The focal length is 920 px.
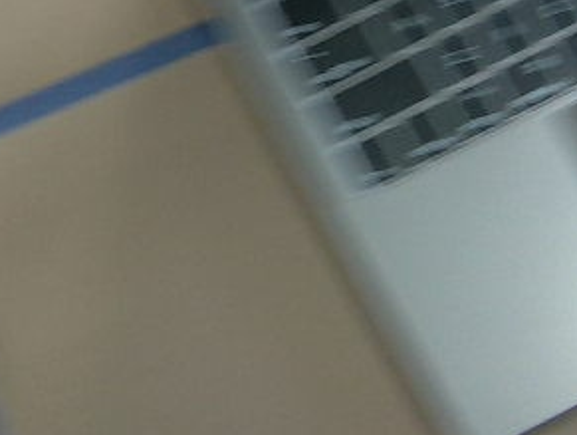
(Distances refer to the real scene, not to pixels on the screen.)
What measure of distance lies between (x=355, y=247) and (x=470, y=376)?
5.8 centimetres

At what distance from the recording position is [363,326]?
1.064ft

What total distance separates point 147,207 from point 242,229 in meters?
0.034

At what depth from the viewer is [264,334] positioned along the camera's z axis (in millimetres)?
321

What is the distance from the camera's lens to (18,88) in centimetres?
31.7

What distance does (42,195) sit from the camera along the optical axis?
0.317m

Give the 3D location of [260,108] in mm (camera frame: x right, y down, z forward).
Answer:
(-10, -38, 323)

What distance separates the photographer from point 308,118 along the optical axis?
324mm

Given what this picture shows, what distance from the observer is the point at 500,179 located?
329mm

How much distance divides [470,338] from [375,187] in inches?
2.37

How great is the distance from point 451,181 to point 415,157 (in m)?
0.015

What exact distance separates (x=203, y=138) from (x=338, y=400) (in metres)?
0.101

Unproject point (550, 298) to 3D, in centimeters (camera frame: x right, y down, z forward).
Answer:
(8.9, 2.7, 32.8)

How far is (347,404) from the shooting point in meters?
0.323

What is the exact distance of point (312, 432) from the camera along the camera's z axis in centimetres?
32.2

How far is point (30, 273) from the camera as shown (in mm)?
316

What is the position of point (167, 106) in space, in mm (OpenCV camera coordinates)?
(-42, -39, 321)

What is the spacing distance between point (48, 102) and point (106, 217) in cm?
4.6
